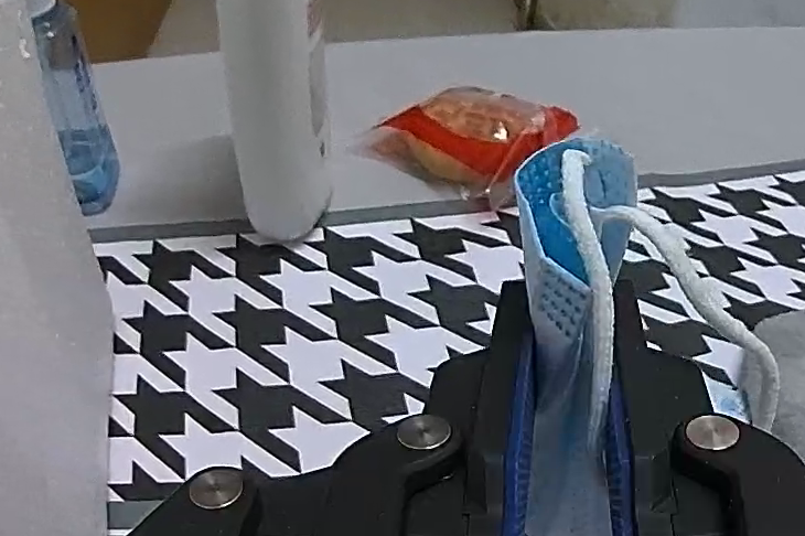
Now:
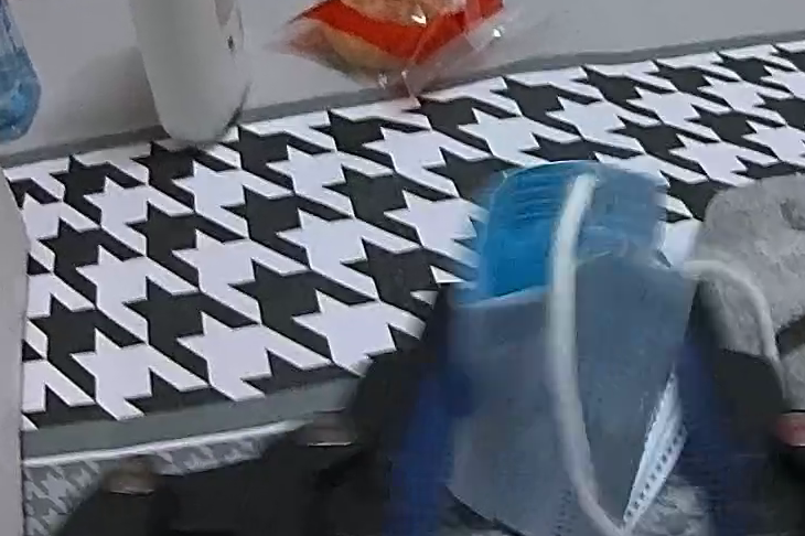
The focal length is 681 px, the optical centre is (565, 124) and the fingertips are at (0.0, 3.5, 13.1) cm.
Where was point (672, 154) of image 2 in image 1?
[733, 276]
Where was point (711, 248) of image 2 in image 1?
[768, 365]
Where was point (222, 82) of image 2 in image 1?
[311, 186]
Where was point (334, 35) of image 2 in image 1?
[417, 145]
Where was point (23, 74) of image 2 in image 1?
[106, 150]
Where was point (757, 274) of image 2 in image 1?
out of view
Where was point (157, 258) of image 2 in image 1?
[246, 350]
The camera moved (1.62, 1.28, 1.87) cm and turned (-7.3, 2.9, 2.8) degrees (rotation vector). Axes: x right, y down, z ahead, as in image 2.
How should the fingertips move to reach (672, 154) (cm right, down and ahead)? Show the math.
Match in image 1: (733, 276)
Lens distortion: too large to triangulate
Depth ≈ 25.9 cm
Right of the camera = (x - centre x) · depth / focal length = (672 - 565) · 25.9 / 681 = 4.1 cm
Down from the camera = (y - centre y) · depth / focal length = (154 - 124) · 25.9 / 681 = 1.1 cm
Offset = (right, down, depth) - fingertips = (4.1, 1.1, 25.9) - (0.0, 3.5, 13.1) = (4.1, -2.4, 12.8) cm
If I closed now, would that point be between the fingertips? no
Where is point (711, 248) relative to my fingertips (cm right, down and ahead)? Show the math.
Match in image 1: (768, 365)
Lens distortion: too large to triangulate
Depth ≈ 18.9 cm
Right of the camera ≈ 4.2 cm
Down from the camera ≈ 3.5 cm
Offset = (right, down, depth) - fingertips = (4.2, 3.5, 18.9) - (0.0, 3.5, 13.1) = (4.2, 0.0, 5.8) cm
If I closed now, would that point be between the fingertips? no
